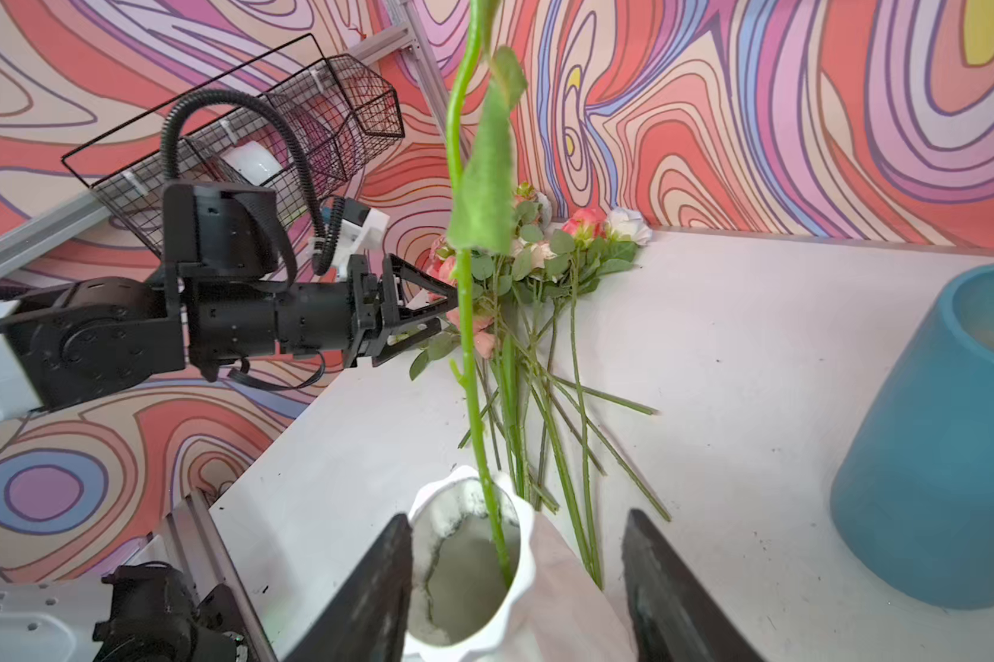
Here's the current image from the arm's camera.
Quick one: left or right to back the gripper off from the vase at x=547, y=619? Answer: left
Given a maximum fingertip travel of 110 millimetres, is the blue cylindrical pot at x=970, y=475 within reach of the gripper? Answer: no
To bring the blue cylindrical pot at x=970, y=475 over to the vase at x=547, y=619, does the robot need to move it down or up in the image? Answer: down
